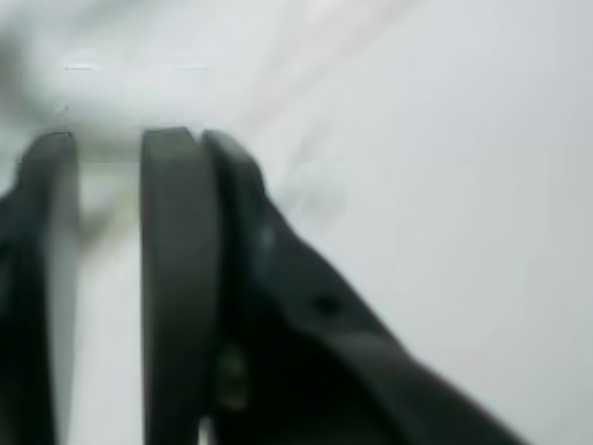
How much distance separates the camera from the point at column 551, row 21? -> 0.169 meters
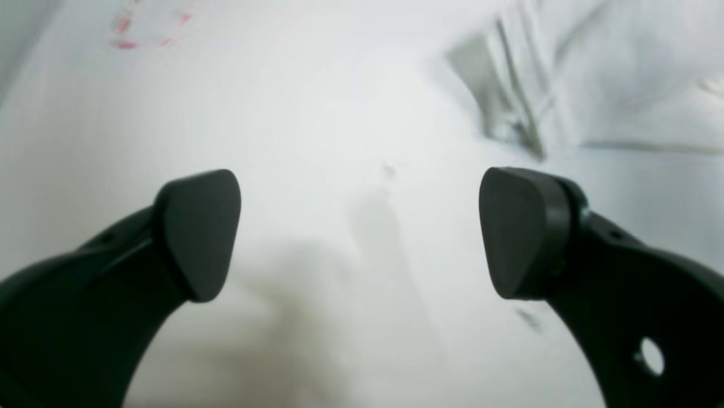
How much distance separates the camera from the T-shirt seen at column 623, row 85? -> 0.206 meters
